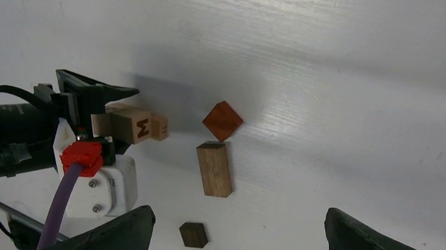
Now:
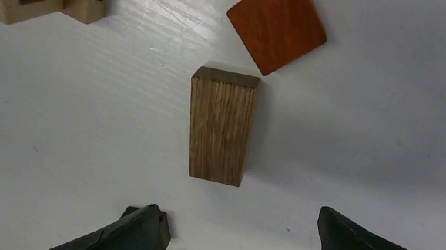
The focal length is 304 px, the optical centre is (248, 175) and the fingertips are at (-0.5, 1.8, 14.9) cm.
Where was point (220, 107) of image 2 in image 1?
[208, 158]
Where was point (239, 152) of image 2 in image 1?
[221, 178]
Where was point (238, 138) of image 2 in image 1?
[219, 171]
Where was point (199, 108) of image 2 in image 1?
[201, 160]
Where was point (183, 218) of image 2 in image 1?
[211, 226]
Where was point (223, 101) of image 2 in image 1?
[209, 156]
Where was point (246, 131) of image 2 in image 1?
[221, 167]
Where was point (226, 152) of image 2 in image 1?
[216, 179]
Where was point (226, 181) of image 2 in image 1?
[220, 195]
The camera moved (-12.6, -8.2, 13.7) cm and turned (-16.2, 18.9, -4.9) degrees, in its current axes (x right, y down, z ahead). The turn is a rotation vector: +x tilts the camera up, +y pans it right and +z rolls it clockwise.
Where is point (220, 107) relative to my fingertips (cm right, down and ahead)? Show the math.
Same point in image 1: (208, 158)
Lens distortion: small
Without the rotation = (208, 158) rotated by (16.2, -18.9, 4.9) degrees = (96, 51)
Disparity in x = 96 - 220 = -124 px
Pixels from centre = 96 - 248 = -152 px
Depth = (focal length * move right - pixels from centre * move ahead) / disparity = (304 * (-12.6) - (-152) * 13.7) / (-124) = (-3830.4 - (-2082.4)) / (-124) = -1748 / (-124) = 14.1 cm
Right of the camera = (x - centre x) * depth / focal length = (220 - 248) * 14.1 / 304 = -1.3 cm
Down from the camera = (y - centre y) * depth / focal length = (107 - 175) * 14.1 / 304 = -3.2 cm
Offset = (right, down, depth) - fingertips = (-1.3, -3.2, 14.1) - (-0.5, 1.8, 14.9) = (-0.8, -5.0, -0.8) cm
Is that point where the fingertips would close? no
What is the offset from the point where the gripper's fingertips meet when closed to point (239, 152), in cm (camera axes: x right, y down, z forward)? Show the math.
Same point in image 1: (221, 178)
Lens distortion: small
Without the rotation = (221, 178) rotated by (16.2, -18.9, 4.9) degrees = (113, 78)
Disparity in x = 113 - 239 = -126 px
Pixels from centre = 113 - 248 = -135 px
Depth = (focal length * move right - pixels from centre * move ahead) / disparity = (304 * (-12.6) - (-135) * 13.7) / (-126) = (-3830.4 - (-1849.5)) / (-126) = -1980.9 / (-126) = 15.7 cm
Right of the camera = (x - centre x) * depth / focal length = (239 - 248) * 15.7 / 304 = -0.5 cm
Down from the camera = (y - centre y) * depth / focal length = (152 - 175) * 15.7 / 304 = -1.2 cm
Offset = (right, down, depth) - fingertips = (-0.5, -1.2, 15.7) - (-0.5, 1.8, 14.9) = (0.0, -3.0, 0.8) cm
Is that point where the fingertips would close? no
